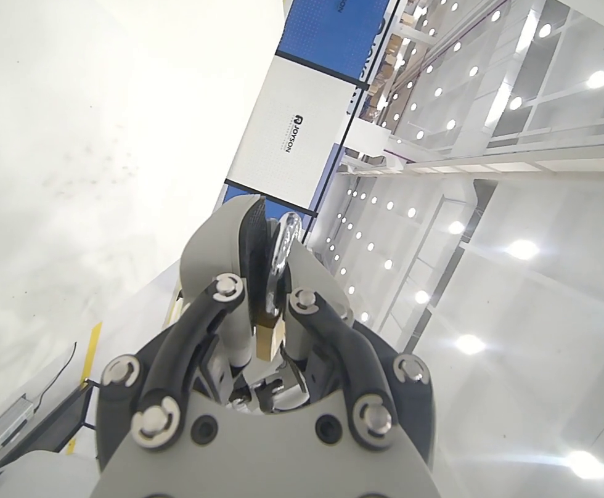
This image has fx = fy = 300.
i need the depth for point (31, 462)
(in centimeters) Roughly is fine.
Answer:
Somewhere near 38cm.
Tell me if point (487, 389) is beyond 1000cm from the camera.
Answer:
no
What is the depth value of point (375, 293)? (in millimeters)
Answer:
It's 10575mm away.
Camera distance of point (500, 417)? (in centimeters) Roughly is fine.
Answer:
Roughly 691cm from the viewpoint.
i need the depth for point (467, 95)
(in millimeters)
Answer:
Around 8563mm.
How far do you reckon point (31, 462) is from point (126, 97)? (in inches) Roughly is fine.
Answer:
My estimate is 21in.
